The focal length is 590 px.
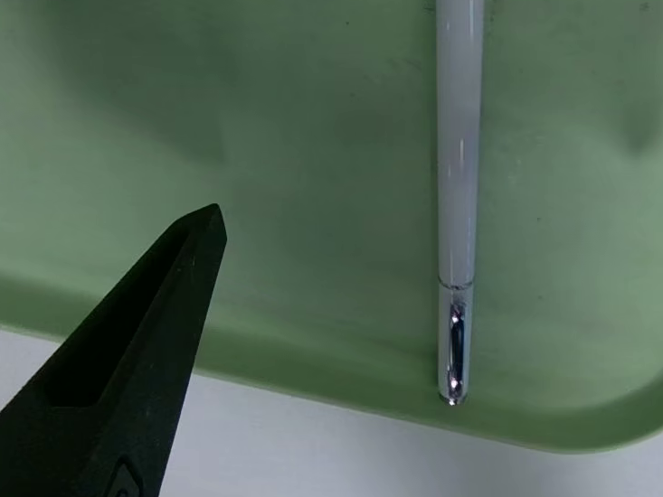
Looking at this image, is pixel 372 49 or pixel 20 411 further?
pixel 372 49

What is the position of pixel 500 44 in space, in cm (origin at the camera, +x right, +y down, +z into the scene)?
(3.5, -4.2, 11.9)

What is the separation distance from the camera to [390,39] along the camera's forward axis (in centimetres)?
12.0

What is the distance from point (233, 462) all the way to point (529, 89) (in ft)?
0.539

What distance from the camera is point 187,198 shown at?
14.6 cm

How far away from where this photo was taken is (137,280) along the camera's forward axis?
0.095m

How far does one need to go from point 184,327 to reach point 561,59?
0.092 m

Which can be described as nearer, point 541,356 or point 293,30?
point 293,30

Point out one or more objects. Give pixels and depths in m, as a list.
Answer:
- pen [457,109]: 0.125 m

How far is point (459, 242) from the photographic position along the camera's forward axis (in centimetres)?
14.5

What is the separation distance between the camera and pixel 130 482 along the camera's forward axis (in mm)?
77

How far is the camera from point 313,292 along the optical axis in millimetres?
162

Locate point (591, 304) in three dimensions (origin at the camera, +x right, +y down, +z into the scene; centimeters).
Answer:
(7.4, 1.6, 15.9)

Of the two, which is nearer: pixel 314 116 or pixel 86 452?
pixel 86 452

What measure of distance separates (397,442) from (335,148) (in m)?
0.117

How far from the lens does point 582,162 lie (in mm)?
133

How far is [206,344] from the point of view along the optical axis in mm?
171

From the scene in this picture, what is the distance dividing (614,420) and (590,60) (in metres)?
0.124
